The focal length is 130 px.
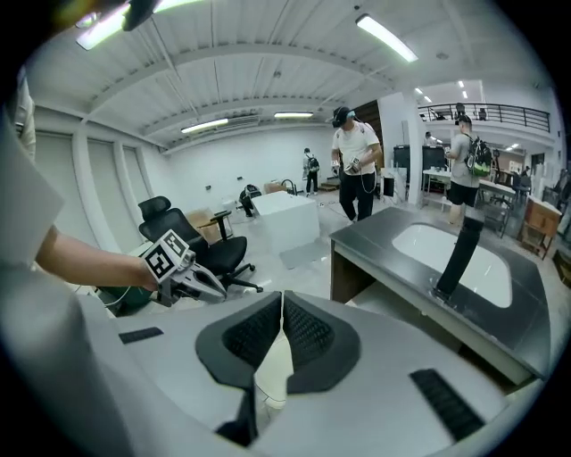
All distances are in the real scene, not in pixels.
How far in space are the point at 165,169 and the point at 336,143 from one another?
4806mm

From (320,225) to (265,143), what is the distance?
143.98 inches

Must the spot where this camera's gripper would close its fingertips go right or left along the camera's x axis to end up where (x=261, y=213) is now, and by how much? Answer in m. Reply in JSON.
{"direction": "left", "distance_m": 0.300}

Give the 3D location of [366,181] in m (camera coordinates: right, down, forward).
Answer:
(0.949, -0.526, 1.428)

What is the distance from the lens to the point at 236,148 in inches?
158.39

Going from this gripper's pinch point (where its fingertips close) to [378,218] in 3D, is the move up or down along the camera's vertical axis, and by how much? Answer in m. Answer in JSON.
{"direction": "up", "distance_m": 0.089}

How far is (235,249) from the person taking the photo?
1.16 metres

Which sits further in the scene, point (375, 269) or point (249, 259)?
point (249, 259)

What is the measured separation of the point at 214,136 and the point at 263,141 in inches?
64.09

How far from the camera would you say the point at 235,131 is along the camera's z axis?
3.58m

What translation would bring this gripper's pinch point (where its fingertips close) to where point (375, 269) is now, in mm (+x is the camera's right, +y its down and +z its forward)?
(275, 78, 249)

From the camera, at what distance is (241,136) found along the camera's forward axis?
12.824ft

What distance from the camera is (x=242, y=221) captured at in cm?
342.8

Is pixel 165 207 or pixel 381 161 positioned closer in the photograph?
pixel 165 207

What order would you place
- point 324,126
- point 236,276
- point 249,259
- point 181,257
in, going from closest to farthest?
point 181,257
point 236,276
point 249,259
point 324,126

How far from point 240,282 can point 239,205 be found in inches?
153.96

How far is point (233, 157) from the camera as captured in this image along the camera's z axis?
4094mm

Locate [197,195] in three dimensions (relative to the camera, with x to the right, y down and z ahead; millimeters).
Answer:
(-3070, -1035, 4128)

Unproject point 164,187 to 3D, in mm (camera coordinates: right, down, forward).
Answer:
(-3564, -1111, 3080)

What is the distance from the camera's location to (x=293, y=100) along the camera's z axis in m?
2.75

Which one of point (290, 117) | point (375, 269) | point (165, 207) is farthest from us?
point (290, 117)

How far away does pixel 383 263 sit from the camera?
324 millimetres

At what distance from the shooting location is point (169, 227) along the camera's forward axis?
106.5cm

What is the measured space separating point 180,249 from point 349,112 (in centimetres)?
169.8

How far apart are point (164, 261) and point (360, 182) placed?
1797 millimetres

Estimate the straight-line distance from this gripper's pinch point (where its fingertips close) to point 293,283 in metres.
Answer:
1.29

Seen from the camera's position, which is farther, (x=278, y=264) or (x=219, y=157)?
(x=219, y=157)
